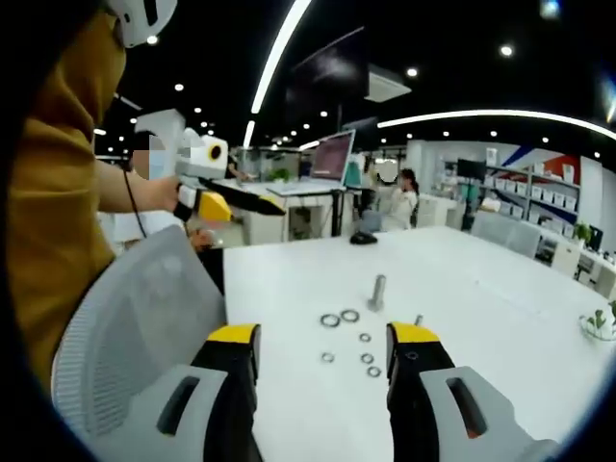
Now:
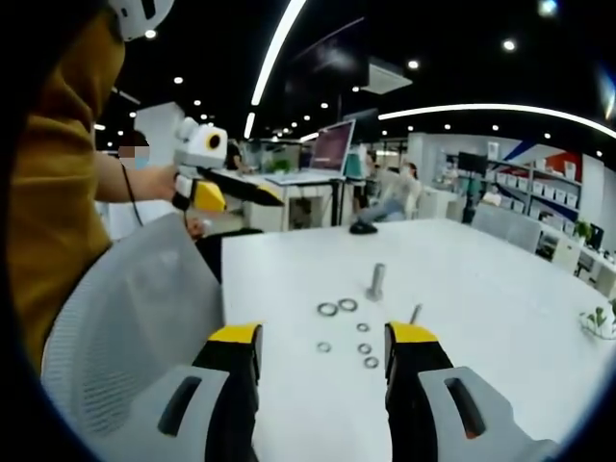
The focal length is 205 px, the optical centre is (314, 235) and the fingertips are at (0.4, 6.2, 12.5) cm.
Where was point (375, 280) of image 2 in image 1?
[377, 291]
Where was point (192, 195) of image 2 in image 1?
[195, 205]
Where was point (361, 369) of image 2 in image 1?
[363, 379]
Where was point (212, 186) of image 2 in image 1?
[216, 196]
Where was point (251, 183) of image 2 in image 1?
[253, 193]
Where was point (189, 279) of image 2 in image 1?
[192, 291]
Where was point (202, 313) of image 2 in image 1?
[205, 325]
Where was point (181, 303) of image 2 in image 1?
[184, 314]
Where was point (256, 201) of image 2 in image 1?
[258, 211]
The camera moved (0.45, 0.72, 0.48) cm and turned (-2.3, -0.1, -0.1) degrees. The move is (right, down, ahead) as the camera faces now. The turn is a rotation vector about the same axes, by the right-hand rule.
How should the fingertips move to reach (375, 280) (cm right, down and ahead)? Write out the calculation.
Match in image 1: (377, 291)
Lens distortion: small
Corrected for the turn = (377, 291) rotated by (2.3, 0.1, 0.1) degrees = (377, 282)
Parallax in x = 377 − 375 = 2 px, too small to triangulate
Depth ≈ 34.0 cm
Right of the camera ≈ 10.7 cm
Down from the camera ≈ 7.9 cm
From the fingertips = (right, down, depth) − fingertips = (10.7, 7.9, 34.0) − (0.4, 6.2, 12.5) = (10.3, 1.7, 21.5) cm
Between the fingers? no
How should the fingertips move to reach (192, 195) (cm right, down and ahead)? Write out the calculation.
Match in image 1: (195, 205)
Lens distortion: too large to triangulate
Depth ≈ 20.8 cm
Right of the camera ≈ -14.6 cm
Down from the camera ≈ -4.7 cm
From the fingertips = (right, down, depth) − fingertips = (-14.6, -4.7, 20.8) − (0.4, 6.2, 12.5) = (-15.0, -10.9, 8.3) cm
Between the fingers? no
